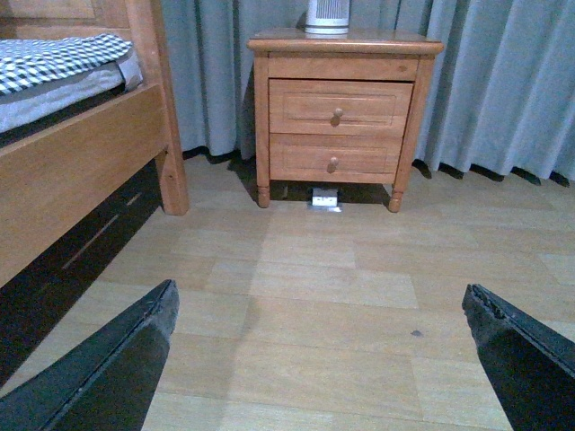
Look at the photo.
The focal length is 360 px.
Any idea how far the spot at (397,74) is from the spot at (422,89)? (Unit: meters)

Roughly 0.078 meters

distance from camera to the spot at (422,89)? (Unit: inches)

Roughly 36.4 inches

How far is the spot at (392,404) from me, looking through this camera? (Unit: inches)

Roughly 23.6 inches

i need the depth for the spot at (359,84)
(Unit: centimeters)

Roughly 93.7 centimeters

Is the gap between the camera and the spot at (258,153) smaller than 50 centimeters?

No

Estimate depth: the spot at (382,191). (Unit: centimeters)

Roughly 126.7 centimeters

